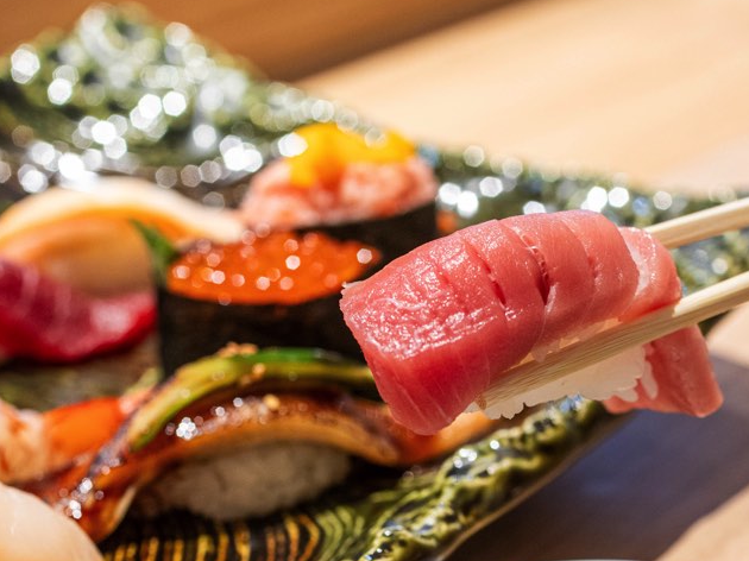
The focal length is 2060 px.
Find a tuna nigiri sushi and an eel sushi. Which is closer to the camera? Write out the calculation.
Tuna nigiri sushi: at (523, 316), depth: about 34.0 cm
Eel sushi: at (245, 442), depth: about 42.7 cm
Depths: 34.0 < 42.7
Closer: tuna nigiri sushi
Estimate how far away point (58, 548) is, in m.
0.38
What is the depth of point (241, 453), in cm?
43.1
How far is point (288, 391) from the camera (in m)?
0.43
